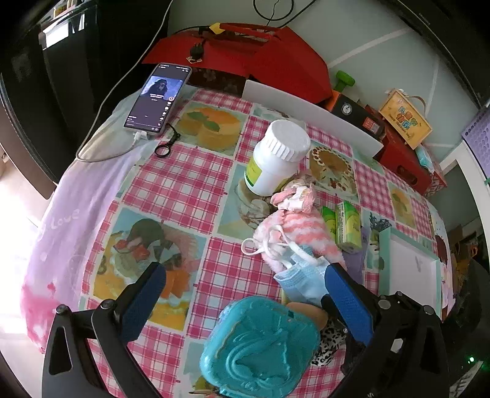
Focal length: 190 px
<question>From the camera's viewpoint, on which side of the white bottle located at (278, 154) is the phone located: right or left?</question>
<answer>left</answer>
<question>Ignoring the half of the frame that the part of the black-and-white leopard-print cloth located at (332, 337) is in, which half remains to look at, right or left?</question>
<answer>left</answer>
<question>If the white bottle located at (278, 154) were pulled directly toward the phone, would it move to the left or right in the image?</question>
<answer>left</answer>
<question>Turned upside down by a half turn, would the image show the black-and-white leopard-print cloth located at (332, 337) in its right half?</question>
<answer>no</answer>
